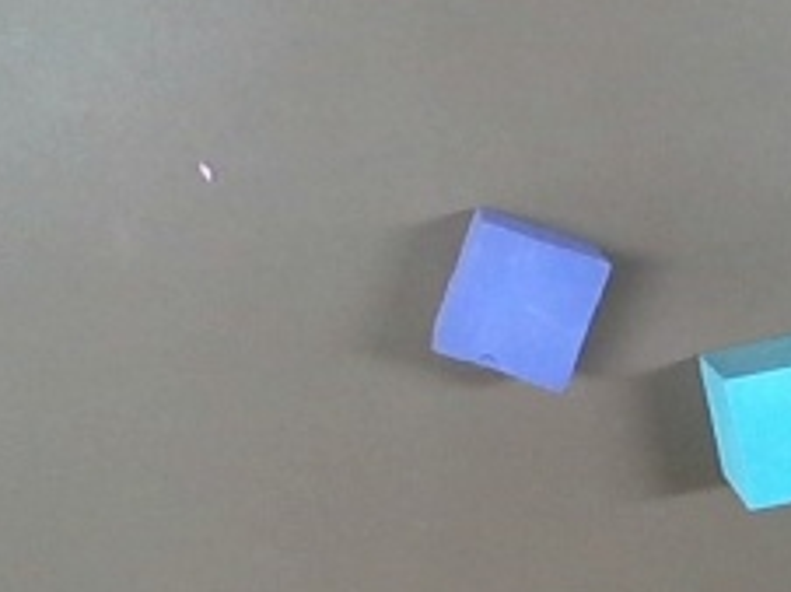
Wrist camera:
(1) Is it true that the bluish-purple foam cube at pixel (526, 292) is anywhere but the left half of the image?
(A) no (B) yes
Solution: B
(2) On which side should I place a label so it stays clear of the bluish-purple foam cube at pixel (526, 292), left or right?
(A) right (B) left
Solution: B
